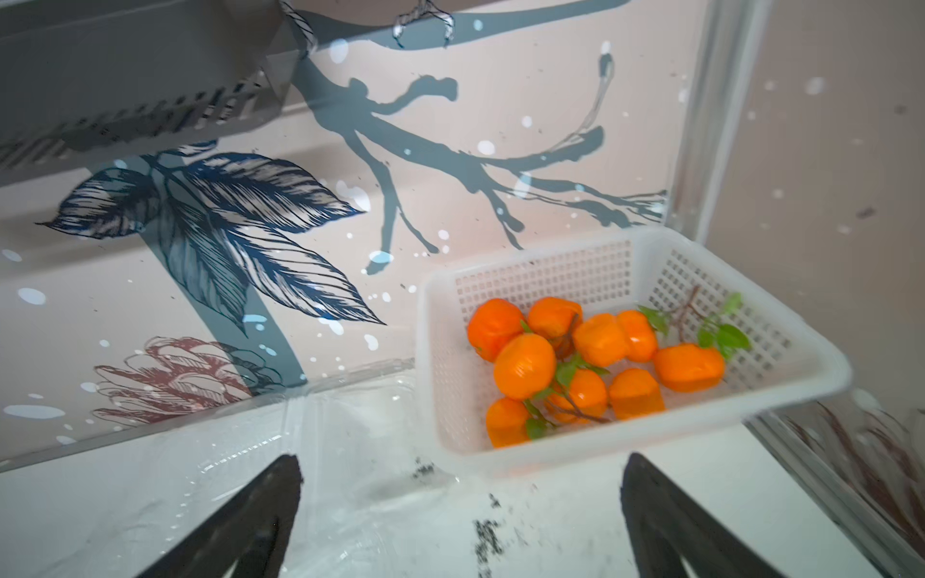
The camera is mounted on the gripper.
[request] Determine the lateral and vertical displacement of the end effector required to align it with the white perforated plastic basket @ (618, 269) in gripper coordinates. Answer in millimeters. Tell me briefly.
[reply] You'd move 224 millimeters right and 102 millimeters down.
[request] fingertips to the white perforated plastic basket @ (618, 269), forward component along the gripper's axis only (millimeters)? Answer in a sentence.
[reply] Projected onto the approach axis, the distance from the fingertips to the white perforated plastic basket comes to 366 millimeters.
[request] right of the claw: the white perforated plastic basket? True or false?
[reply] true
